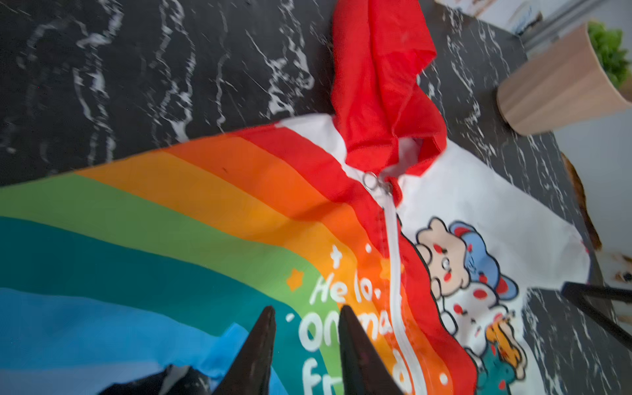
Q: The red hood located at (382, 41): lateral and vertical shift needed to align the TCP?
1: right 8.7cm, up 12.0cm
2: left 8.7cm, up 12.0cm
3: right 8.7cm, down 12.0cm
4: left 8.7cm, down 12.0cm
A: 1
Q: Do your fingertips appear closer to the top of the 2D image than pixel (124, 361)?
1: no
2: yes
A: 2
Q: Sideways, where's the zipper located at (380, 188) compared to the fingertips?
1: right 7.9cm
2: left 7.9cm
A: 1
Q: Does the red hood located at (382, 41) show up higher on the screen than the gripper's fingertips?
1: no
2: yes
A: 2
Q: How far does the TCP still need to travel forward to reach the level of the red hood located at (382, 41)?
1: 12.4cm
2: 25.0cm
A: 2
